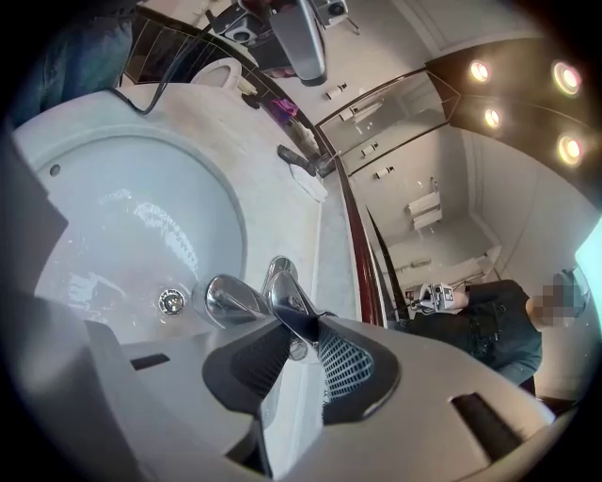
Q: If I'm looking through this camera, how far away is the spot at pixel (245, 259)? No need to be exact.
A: roughly 0.20 m
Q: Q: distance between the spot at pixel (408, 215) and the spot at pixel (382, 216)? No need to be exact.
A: roughly 0.30 m
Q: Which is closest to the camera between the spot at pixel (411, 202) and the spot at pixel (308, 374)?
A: the spot at pixel (308, 374)
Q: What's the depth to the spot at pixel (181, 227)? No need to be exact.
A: roughly 0.14 m
